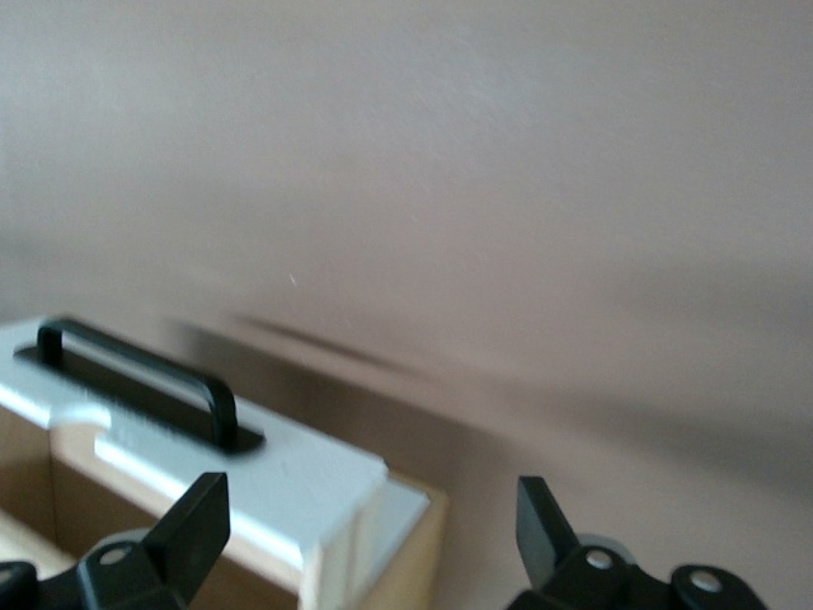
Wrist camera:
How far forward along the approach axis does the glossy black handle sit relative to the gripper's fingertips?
10.3 cm or so.
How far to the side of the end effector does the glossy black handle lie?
Close to 9.1 cm left.
